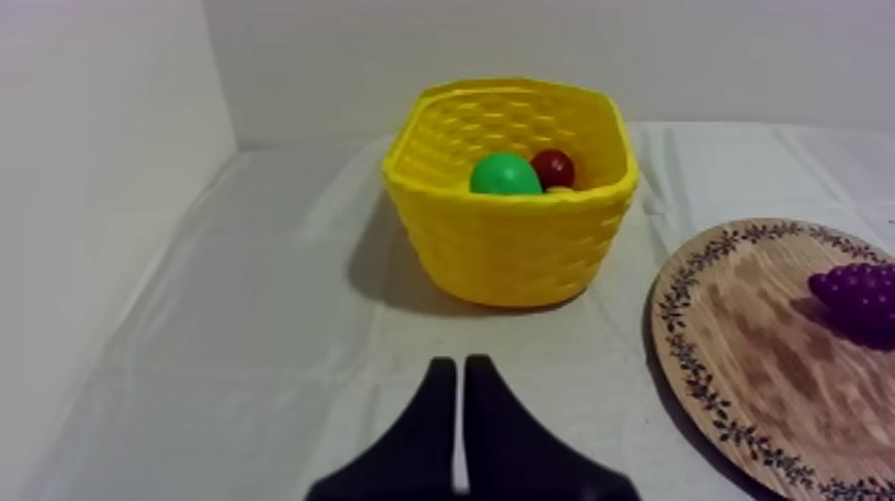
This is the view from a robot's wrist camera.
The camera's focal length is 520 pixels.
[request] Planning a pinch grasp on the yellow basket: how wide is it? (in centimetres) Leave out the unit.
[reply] 16.8
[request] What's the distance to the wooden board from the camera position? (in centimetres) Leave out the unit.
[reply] 29.5
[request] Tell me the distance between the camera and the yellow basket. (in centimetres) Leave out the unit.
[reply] 35.2
